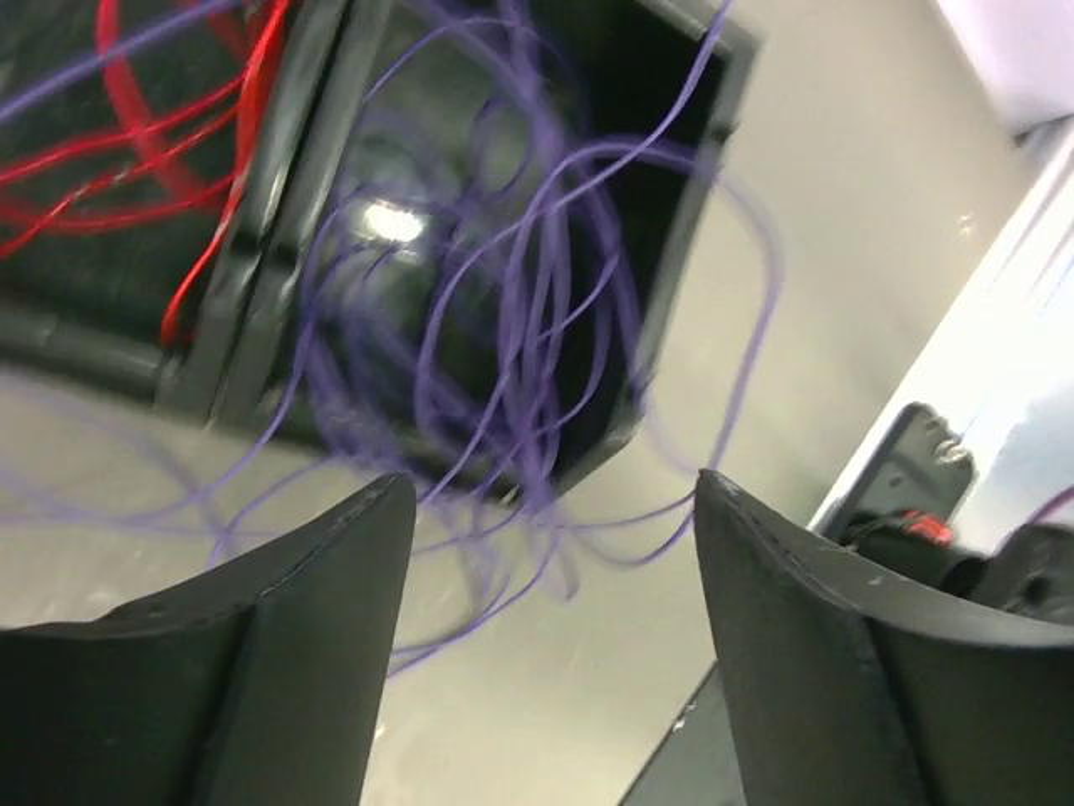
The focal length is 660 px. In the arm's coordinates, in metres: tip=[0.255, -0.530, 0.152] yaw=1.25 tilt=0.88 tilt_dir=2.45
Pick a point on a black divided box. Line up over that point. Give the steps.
Black divided box: pixel (625, 62)
Where the gripper would land: (454, 445)
Offset right in the picture ≈ 0.062 m
Offset up in the picture ≈ 0.137 m
Picture right, in the arm's axes = (cos(yaw), sin(yaw)) = (cos(1.25), sin(1.25)) = (0.315, 0.949)
Picture up, in the arm's axes = (-sin(yaw), cos(yaw)) = (-0.949, 0.315)
Move = offset right × picture right + offset up × picture up = 0.062 × (0.315, 0.949) + 0.137 × (-0.949, 0.315) = (-0.110, 0.102) m
New position = tip + move = (0.255, -0.530) + (-0.110, 0.102) = (0.145, -0.428) m
Distance to move = √((-0.110)² + 0.102²) = 0.150 m
Lined up before moving (within 0.02 m)? 0.150 ≥ 0.02, so no
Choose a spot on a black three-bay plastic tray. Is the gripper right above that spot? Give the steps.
Black three-bay plastic tray: pixel (225, 378)
Where the gripper would land: (454, 445)
Offset right in the picture ≈ -0.070 m
Offset up in the picture ≈ 0.024 m
Picture right, in the arm's axes = (cos(yaw), sin(yaw)) = (cos(1.25), sin(1.25)) = (0.315, 0.949)
Picture up, in the arm's axes = (-sin(yaw), cos(yaw)) = (-0.949, 0.315)
Move = offset right × picture right + offset up × picture up = -0.070 × (0.315, 0.949) + 0.024 × (-0.949, 0.315) = (-0.045, -0.059) m
New position = tip + move = (0.255, -0.530) + (-0.045, -0.059) = (0.210, -0.589) m
Distance to move = √((-0.045)² + (-0.059)²) = 0.074 m
Lined up (within 0.02 m)? 0.074 ≥ 0.02, so no
